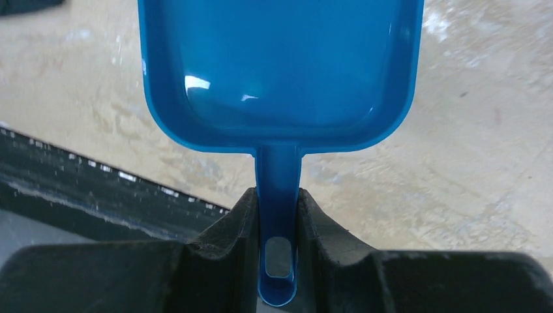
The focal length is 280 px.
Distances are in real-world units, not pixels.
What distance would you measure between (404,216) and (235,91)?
227mm

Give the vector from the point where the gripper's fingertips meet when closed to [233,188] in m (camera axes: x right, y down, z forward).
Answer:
(-0.047, 0.002, 0.140)

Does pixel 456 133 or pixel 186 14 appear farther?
pixel 456 133

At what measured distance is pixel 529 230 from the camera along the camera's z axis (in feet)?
0.918

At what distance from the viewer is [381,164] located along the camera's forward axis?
25.9cm

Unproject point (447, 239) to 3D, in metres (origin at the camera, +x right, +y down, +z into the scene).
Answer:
(0.174, 0.083, 0.295)

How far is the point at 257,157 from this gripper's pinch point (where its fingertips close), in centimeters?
3.7

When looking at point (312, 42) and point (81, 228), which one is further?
point (81, 228)

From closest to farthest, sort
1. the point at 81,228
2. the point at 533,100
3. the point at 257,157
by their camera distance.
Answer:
the point at 257,157 → the point at 533,100 → the point at 81,228

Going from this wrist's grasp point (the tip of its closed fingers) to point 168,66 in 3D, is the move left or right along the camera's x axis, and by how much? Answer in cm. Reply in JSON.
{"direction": "left", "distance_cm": 5.1}

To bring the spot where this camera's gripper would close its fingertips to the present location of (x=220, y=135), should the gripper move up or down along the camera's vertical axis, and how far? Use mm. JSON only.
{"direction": "up", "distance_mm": 38}

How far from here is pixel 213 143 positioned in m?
0.128

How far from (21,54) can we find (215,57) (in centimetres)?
22.1

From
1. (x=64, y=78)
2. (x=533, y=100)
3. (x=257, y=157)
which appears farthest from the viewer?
(x=64, y=78)

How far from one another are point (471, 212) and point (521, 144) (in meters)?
0.078

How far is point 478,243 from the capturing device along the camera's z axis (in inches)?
11.57

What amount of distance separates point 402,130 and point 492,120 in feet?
0.231

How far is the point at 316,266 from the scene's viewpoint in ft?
0.260

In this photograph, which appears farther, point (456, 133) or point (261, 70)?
point (456, 133)

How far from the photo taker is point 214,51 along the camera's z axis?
13.4 centimetres

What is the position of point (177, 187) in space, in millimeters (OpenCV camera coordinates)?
(-109, 28, 294)

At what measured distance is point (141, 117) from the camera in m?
0.258

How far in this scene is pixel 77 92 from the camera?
252mm

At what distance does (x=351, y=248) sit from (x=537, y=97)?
0.790 ft

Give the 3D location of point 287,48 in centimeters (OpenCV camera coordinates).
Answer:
(0.3, -5.2, 13.2)

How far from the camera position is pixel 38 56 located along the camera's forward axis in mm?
239

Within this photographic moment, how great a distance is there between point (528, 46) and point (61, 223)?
479mm
